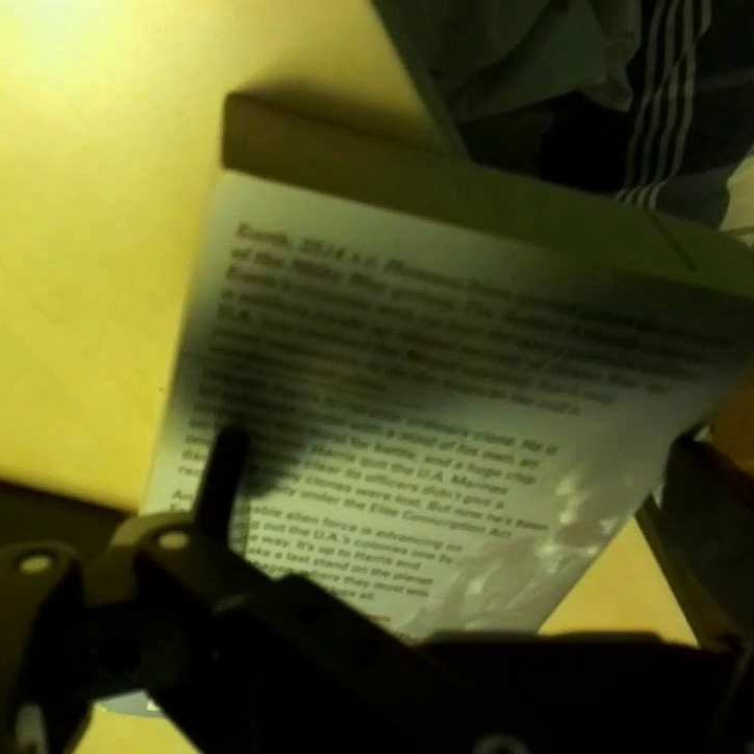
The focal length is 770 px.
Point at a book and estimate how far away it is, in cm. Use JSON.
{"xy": [469, 331], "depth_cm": 13.8}
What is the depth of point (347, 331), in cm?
13.9
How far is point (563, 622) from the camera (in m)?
0.243
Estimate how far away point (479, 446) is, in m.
0.156
